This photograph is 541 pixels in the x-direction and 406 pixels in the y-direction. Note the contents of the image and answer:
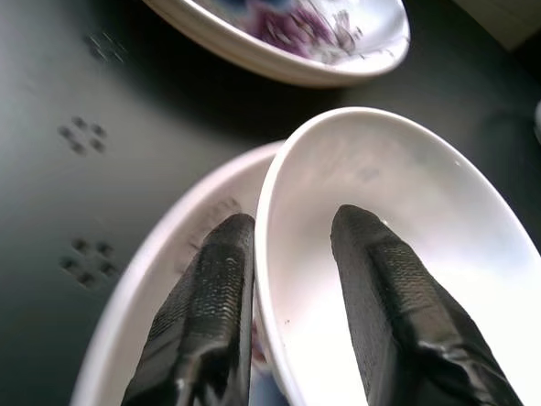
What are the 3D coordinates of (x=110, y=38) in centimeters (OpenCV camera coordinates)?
(-7.1, -7.2, 16.0)

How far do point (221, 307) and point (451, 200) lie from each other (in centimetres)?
14.0

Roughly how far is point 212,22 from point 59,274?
4.35 inches

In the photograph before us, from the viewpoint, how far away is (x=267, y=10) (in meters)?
0.200

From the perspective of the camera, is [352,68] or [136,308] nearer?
[136,308]

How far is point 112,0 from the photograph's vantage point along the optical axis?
0.556 feet

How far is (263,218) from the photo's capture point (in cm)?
9.3

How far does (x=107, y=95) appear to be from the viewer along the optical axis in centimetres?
14.7

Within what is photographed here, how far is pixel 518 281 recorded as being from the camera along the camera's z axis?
163mm

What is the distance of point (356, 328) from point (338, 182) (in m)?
0.085

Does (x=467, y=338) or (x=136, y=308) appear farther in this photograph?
(x=136, y=308)

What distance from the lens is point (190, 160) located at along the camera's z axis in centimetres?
14.8

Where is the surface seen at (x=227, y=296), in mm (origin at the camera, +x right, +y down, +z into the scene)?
(-8, 16, 65)

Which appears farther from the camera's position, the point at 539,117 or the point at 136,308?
the point at 539,117

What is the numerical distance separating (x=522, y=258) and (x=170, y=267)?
0.147 metres

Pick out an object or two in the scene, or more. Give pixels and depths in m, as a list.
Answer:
- small white bowl [399, 220]: 0.173 m

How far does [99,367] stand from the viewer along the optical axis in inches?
3.71

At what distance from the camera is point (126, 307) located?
0.104m
